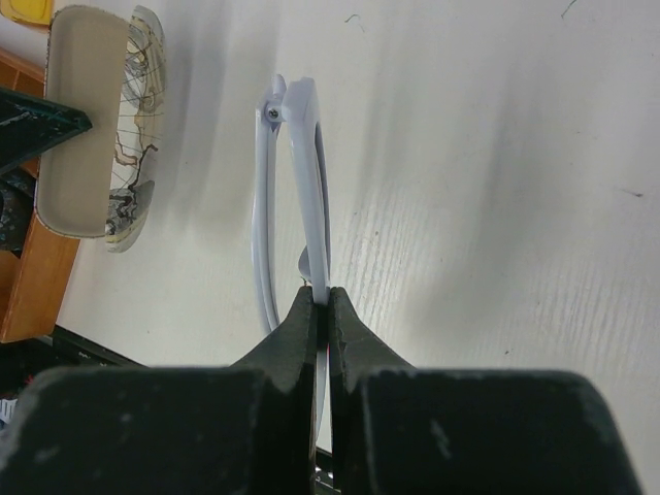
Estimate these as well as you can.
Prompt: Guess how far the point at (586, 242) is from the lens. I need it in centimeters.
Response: It's roughly 21.7 cm from the lens.

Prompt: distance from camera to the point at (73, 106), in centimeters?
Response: Around 27.7 cm.

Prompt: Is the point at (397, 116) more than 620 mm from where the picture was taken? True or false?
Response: False

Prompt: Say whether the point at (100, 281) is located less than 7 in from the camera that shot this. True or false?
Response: False

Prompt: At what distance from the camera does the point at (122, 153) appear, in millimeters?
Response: 249 mm, roughly.

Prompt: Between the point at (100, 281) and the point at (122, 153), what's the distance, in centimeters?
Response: Straight line: 20.3 cm.

